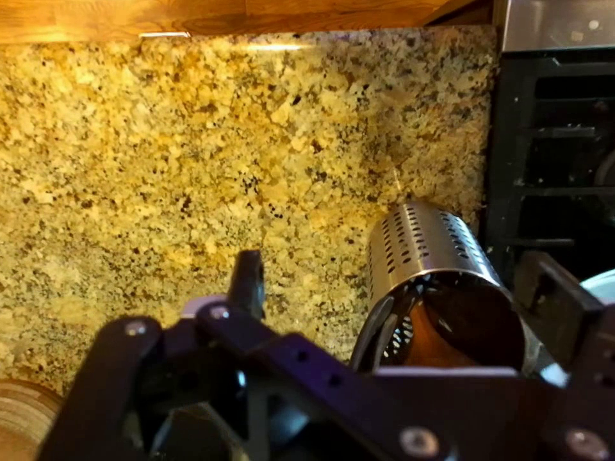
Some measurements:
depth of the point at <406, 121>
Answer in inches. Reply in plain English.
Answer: Around 19.8 in.
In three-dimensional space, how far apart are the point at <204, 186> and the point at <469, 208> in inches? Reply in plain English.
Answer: 12.0 in or so.
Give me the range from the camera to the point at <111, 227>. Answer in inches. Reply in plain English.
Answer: It's roughly 22.9 in from the lens.
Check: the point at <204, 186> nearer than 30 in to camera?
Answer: Yes.
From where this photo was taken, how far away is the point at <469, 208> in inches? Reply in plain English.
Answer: Maybe 20.9 in.
